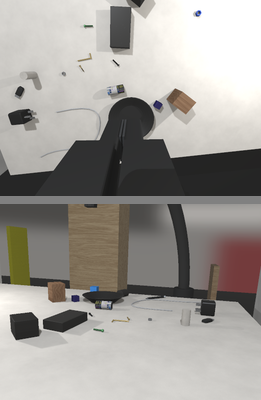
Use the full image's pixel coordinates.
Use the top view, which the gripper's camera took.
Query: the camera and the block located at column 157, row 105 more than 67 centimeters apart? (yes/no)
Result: no
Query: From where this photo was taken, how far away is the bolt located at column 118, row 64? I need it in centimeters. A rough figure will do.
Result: It's about 39 centimeters away.
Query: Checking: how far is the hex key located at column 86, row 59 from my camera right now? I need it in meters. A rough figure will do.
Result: Maybe 0.39 meters.
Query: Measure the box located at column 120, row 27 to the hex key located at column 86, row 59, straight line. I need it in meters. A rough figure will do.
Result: approx 0.13 meters
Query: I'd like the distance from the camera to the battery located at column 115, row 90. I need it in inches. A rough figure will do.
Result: That's 15 inches.
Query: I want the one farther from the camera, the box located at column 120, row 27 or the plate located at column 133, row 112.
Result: The plate is farther.
